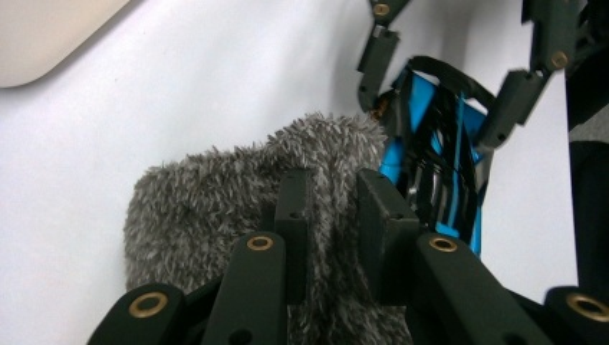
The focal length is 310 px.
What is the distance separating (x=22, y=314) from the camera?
0.471ft

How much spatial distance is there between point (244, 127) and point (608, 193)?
0.316 metres

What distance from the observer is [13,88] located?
0.183 m

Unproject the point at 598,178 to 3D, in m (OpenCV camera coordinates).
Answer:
(0.266, 0.006, 0.280)

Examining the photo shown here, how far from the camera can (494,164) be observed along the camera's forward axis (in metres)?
0.192

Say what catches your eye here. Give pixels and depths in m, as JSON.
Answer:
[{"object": "car", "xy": [431, 144], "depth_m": 0.145}]

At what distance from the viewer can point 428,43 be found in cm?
22.2

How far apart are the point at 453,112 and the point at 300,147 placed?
0.316 ft

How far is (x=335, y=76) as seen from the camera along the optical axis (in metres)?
0.205

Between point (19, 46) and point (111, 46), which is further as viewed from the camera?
point (111, 46)

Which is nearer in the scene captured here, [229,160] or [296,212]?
[296,212]

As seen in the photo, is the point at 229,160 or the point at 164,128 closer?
the point at 229,160

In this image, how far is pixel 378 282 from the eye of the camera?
2.86 inches

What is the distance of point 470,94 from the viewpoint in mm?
160

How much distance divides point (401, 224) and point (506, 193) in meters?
0.153

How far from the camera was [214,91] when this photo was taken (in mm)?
194

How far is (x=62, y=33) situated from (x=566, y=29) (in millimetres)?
251

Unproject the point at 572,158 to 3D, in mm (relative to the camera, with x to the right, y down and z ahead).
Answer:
(280, -14, 324)
